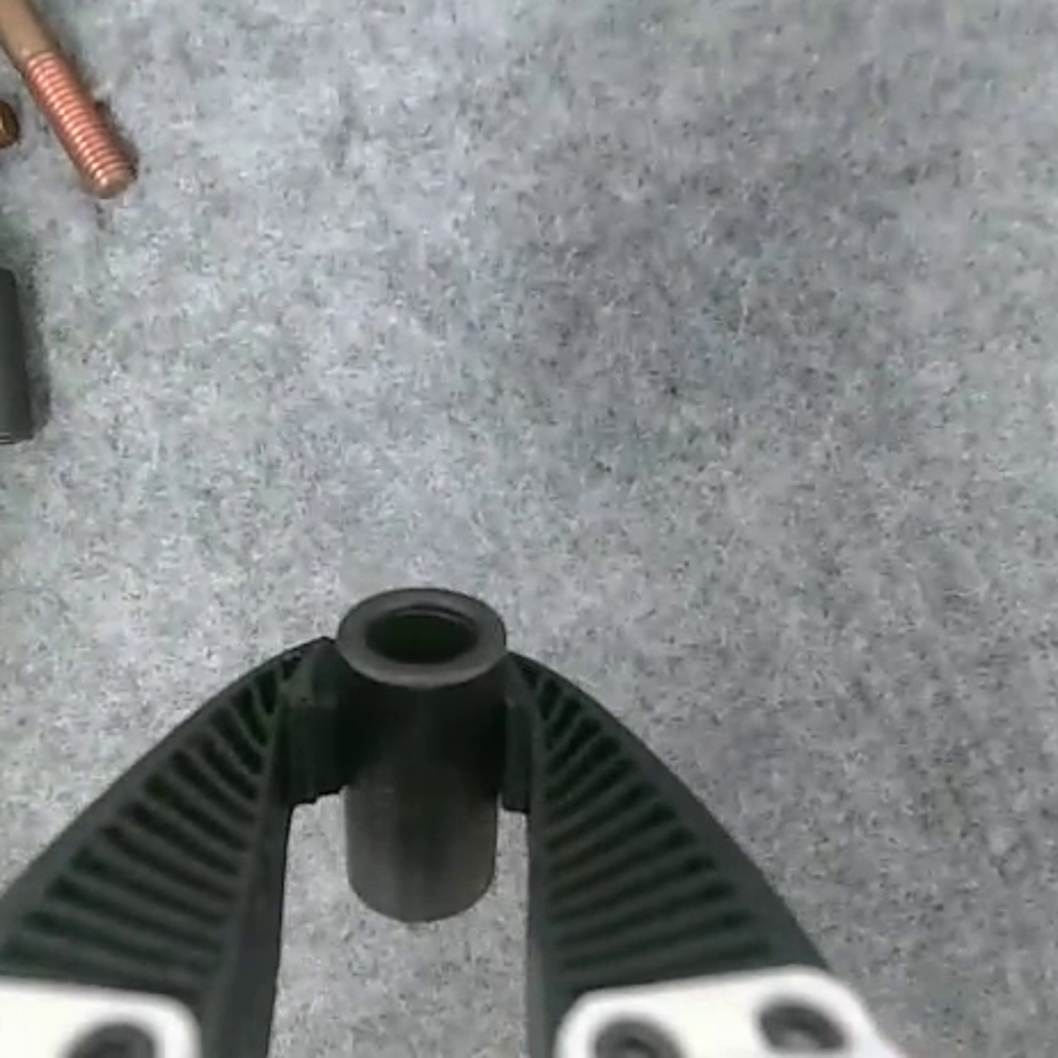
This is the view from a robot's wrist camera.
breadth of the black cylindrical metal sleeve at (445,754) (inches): 0.7
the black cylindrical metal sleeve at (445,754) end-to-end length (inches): 1.7
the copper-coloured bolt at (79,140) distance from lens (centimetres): 20.2
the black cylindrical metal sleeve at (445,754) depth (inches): 4.6
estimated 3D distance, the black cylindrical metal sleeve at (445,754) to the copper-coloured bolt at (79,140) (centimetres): 15.1
